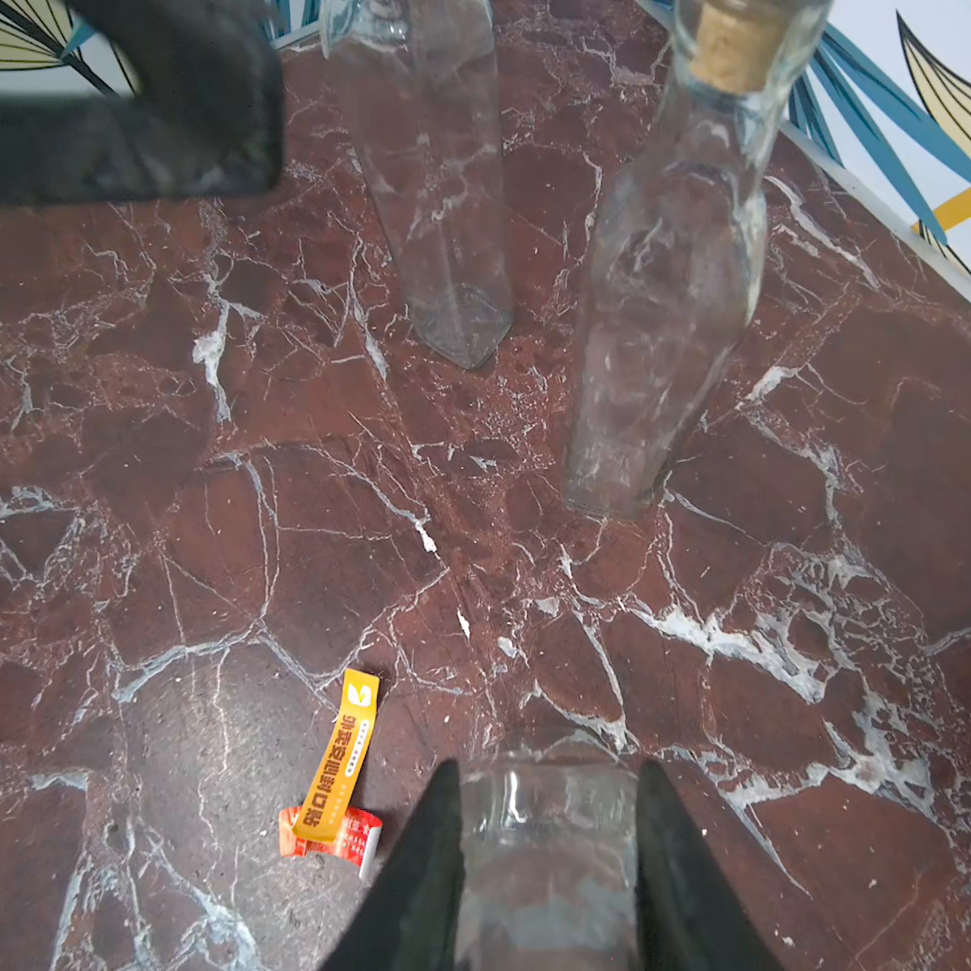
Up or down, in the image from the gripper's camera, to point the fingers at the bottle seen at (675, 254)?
up
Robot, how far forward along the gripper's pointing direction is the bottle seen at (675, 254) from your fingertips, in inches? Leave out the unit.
3.8
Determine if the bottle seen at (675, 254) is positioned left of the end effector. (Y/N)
N.
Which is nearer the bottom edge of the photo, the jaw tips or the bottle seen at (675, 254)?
The jaw tips.
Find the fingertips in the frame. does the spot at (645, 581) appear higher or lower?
Higher.
